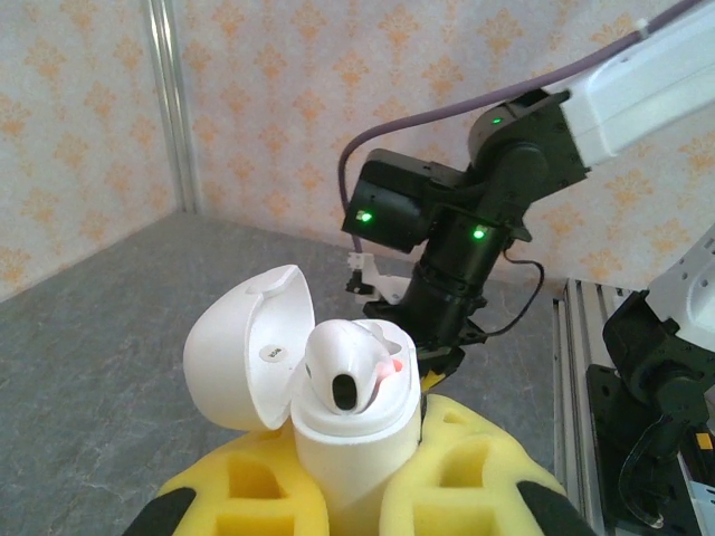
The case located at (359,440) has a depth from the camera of 0.06m.
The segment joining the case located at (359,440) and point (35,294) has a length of 0.70m.
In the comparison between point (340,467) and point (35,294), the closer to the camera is point (340,467).
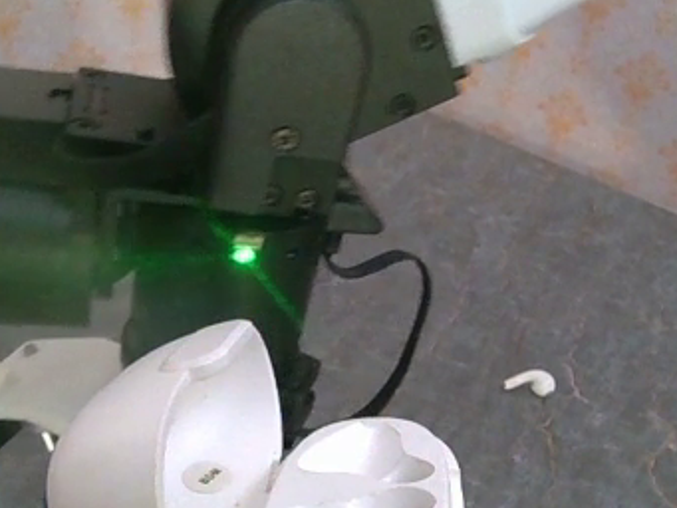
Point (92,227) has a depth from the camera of 0.21m.
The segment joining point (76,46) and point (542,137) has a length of 0.50m.
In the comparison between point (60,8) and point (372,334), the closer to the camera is point (372,334).
